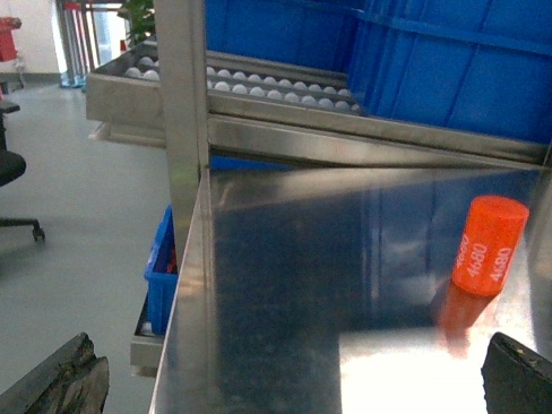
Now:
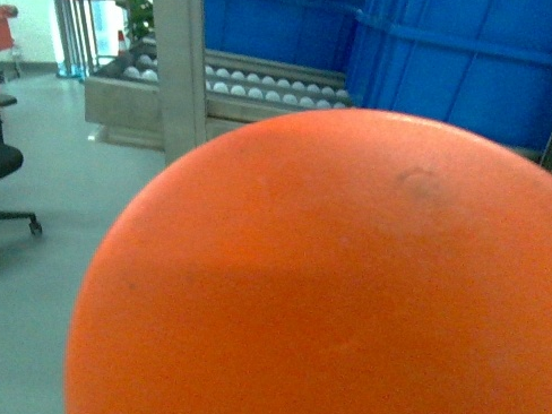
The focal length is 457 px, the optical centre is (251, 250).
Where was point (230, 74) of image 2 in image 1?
[231, 74]
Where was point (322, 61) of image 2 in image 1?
[324, 62]
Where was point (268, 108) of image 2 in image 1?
[270, 103]
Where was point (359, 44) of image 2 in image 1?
[360, 42]
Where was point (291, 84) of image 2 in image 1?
[292, 84]
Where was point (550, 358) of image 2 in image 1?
out of view
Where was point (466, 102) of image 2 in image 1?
[469, 96]
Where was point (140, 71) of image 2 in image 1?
[142, 71]
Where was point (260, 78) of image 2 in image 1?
[262, 78]
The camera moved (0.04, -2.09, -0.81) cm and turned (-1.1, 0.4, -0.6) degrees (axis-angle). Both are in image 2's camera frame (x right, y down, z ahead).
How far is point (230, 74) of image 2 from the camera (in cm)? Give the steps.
In image 1: (231, 74)
Lens distortion: small
With the camera's turn undone = (231, 74) rotated by (1.1, -0.4, 0.6) degrees = (230, 64)
Disparity in y = 64 − 74 = -10 px
Pixels from centre = 64 − 250 = -186 px
Depth = (focal length × move down − pixels from centre × move ahead) / disparity = (457 × (-2.09) − (-186) × (-0.81)) / (-10) = (-955.13 − 150.66) / (-10) = -1105.79 / (-10) = 110.6 cm
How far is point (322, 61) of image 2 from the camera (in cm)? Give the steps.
In image 1: (324, 62)
Lens distortion: small
With the camera's turn undone = (324, 62) rotated by (1.1, -0.4, 0.6) degrees = (323, 53)
Disparity in y = 53 − 61 = -8 px, too small to triangulate
Depth by eye ≈ 121.0 cm
